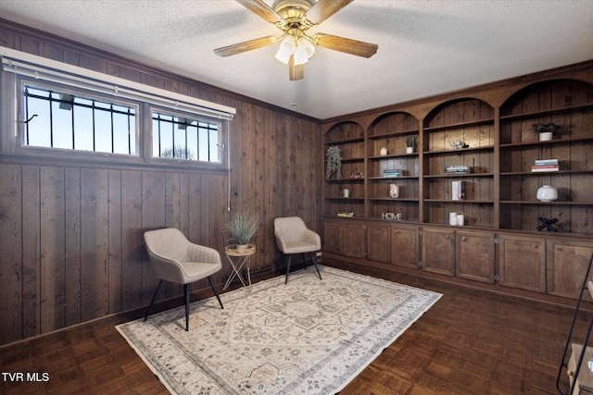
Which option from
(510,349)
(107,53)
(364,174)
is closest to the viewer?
(510,349)

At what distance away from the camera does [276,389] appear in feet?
5.54

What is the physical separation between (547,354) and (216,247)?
3.26m

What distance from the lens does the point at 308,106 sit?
14.1 feet

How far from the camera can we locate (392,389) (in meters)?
1.70

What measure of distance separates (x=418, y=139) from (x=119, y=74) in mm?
3889

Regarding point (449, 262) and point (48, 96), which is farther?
point (449, 262)

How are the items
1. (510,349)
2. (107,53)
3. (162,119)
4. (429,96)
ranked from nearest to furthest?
1. (510,349)
2. (107,53)
3. (162,119)
4. (429,96)

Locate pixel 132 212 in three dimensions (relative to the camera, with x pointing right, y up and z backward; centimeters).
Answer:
(-167, -15, -281)

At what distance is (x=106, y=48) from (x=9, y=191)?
1.46 meters

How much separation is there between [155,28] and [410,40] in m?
2.12

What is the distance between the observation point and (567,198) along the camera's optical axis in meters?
3.16

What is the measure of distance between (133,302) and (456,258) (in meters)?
3.82

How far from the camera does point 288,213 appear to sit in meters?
4.48

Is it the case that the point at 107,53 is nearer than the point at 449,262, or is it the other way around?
the point at 107,53

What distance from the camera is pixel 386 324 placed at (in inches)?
97.6

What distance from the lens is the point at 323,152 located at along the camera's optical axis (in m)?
5.13

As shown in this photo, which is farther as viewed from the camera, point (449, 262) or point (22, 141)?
point (449, 262)

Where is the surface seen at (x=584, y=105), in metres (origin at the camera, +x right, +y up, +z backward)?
(3.04, 0.97, -2.92)

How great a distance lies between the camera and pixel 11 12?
203cm

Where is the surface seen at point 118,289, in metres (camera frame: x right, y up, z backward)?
(-1.75, -0.90, -2.71)

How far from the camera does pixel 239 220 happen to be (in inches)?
141

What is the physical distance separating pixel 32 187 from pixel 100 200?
47cm
